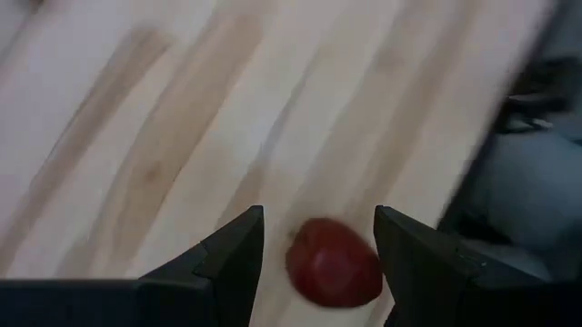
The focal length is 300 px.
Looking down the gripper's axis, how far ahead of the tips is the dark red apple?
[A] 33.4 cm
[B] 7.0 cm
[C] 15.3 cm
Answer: [B] 7.0 cm
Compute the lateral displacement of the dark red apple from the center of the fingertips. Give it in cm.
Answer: Right 1.8 cm
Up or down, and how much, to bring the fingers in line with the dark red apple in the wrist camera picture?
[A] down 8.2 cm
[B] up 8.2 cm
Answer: [A] down 8.2 cm
